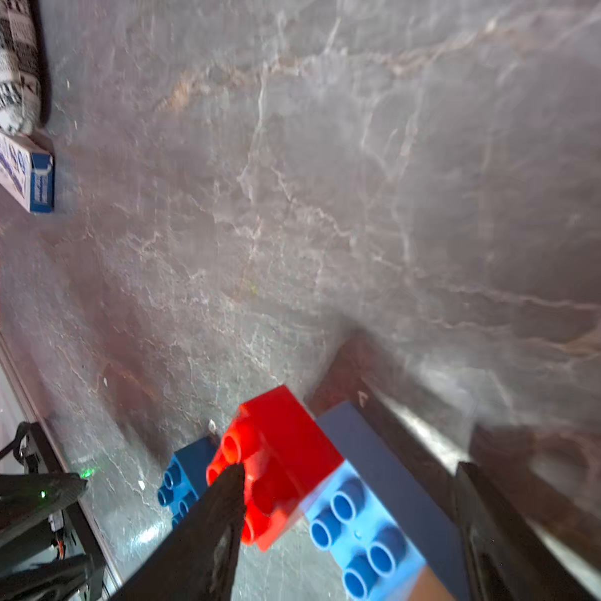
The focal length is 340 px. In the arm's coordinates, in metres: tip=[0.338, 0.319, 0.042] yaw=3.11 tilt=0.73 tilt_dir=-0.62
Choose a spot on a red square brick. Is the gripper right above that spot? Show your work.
Red square brick: at (285, 442)
Spot straight below the gripper: (373, 464)
Offset right in the picture ≈ -0.022 m
Offset up in the picture ≈ 0.006 m
Picture right, in the arm's axes = (cos(yaw), sin(yaw)) = (cos(3.11), sin(3.11)) = (-1.000, 0.032)
Picture up, in the arm's axes = (-sin(yaw), cos(yaw)) = (-0.032, -1.000)
Move = offset right · picture right + offset up · picture up = -0.022 · (-1.000, 0.032) + 0.006 · (-0.032, -1.000) = (0.022, -0.007) m
New position = tip + move = (0.338, 0.319) + (0.022, -0.007) = (0.360, 0.312) m
Distance to move = √(0.022² + (-0.007)²) = 0.023 m
Lined up (within 0.02 m)? 0.023 ≥ 0.02, so no
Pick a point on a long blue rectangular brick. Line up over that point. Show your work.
Long blue rectangular brick: at (364, 525)
Spot straight below the gripper: (373, 464)
Offset right in the picture ≈ 0.001 m
Offset up in the picture ≈ -0.016 m
Picture right, in the arm's axes = (cos(yaw), sin(yaw)) = (cos(3.11), sin(3.11)) = (-1.000, 0.032)
Picture up, in the arm's axes = (-sin(yaw), cos(yaw)) = (-0.032, -1.000)
Move = offset right · picture right + offset up · picture up = 0.001 · (-1.000, 0.032) + (-0.016) · (-0.032, -1.000) = (0.000, 0.016) m
New position = tip + move = (0.338, 0.319) + (0.000, 0.016) = (0.338, 0.335) m
Distance to move = √(0.000² + 0.016²) = 0.016 m
Lined up to begin with (within 0.02 m)? 0.016 < 0.02, so yes
